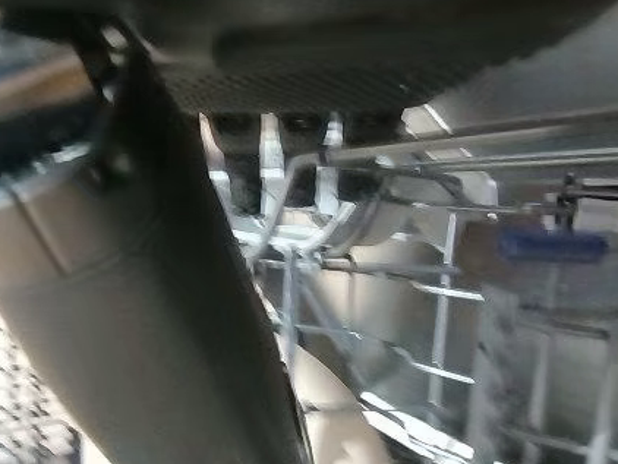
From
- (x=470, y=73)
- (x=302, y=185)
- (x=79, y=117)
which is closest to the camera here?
(x=79, y=117)

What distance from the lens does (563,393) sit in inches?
8.46

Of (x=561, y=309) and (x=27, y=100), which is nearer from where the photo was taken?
(x=27, y=100)

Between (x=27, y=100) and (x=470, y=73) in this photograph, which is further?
(x=470, y=73)

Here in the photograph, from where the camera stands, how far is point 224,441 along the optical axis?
0.231 ft

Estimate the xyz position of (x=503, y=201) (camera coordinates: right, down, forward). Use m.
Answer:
(0.085, -0.012, 0.210)

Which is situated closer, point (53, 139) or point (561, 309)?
point (53, 139)

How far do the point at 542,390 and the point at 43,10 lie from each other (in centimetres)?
24.2

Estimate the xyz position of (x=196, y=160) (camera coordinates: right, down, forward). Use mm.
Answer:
(-16, -10, 64)

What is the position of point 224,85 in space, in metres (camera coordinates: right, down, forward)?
(-0.015, -0.025, 0.078)

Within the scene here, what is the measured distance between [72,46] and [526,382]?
0.235 meters

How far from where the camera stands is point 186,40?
0.064 meters

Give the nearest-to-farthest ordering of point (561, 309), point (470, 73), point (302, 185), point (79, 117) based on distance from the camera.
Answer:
point (79, 117), point (470, 73), point (302, 185), point (561, 309)

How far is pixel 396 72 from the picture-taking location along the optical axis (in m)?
0.076

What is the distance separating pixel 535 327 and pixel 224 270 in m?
0.195

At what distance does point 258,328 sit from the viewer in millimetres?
75

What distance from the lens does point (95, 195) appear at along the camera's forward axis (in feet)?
0.167

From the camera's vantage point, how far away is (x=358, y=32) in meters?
0.066

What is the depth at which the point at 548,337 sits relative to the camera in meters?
0.216

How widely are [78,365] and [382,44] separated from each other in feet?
0.212

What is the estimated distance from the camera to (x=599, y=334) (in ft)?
0.674

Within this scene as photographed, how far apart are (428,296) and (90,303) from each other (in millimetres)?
224
